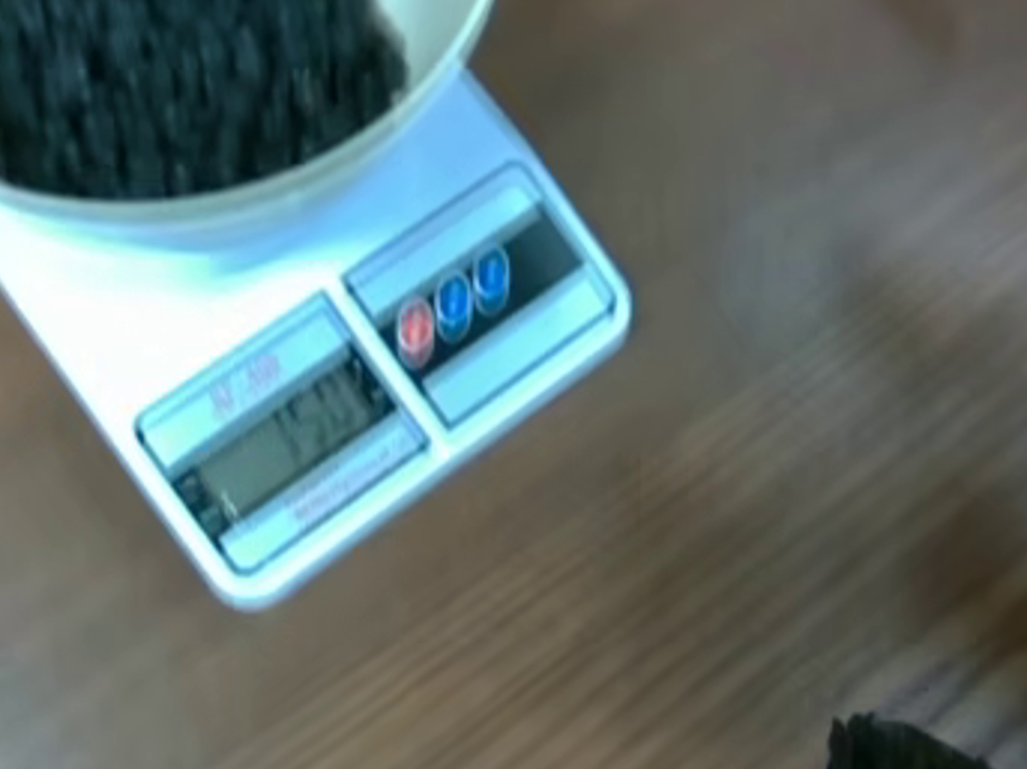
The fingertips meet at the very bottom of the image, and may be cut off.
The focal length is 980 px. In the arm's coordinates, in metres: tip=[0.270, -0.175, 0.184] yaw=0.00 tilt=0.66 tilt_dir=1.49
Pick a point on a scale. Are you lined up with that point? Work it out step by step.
Scale: pixel (372, 387)
Where the gripper would land if lowered straight down: (356, 668)
Offset right in the image ≈ 0.002 m
Offset up in the image ≈ 0.080 m
Image right, in the arm's axes = (cos(yaw), sin(yaw)) = (cos(0.00), sin(0.00)) = (1.000, 0.000)
Image up, in the arm's axes = (-sin(yaw), cos(yaw)) = (0.000, 1.000)
Move = offset right × image right + offset up × image up = 0.002 × (1.000, 0.000) + 0.080 × (0.000, 1.000) = (0.002, 0.080) m
Goal = tip + move = (0.270, -0.175) + (0.002, 0.080) = (0.272, -0.095) m
Length of the move = √(0.002² + 0.080²) = 0.080 m
Lined up (within 0.02 m)? 0.080 ≥ 0.02, so no
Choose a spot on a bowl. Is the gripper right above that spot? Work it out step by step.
Bowl: pixel (465, 25)
Where the gripper would land if lowered straight down: (356, 668)
Offset right in the image ≈ 0.018 m
Offset up in the image ≈ 0.139 m
Image right, in the arm's axes = (cos(yaw), sin(yaw)) = (cos(0.00), sin(0.00)) = (1.000, 0.000)
Image up, in the arm's axes = (-sin(yaw), cos(yaw)) = (0.000, 1.000)
Move = offset right × image right + offset up × image up = 0.018 × (1.000, 0.000) + 0.139 × (0.000, 1.000) = (0.018, 0.139) m
Goal = tip + move = (0.270, -0.175) + (0.018, 0.139) = (0.288, -0.036) m
Length of the move = √(0.018² + 0.139²) = 0.140 m
Lined up (within 0.02 m)? 0.140 ≥ 0.02, so no
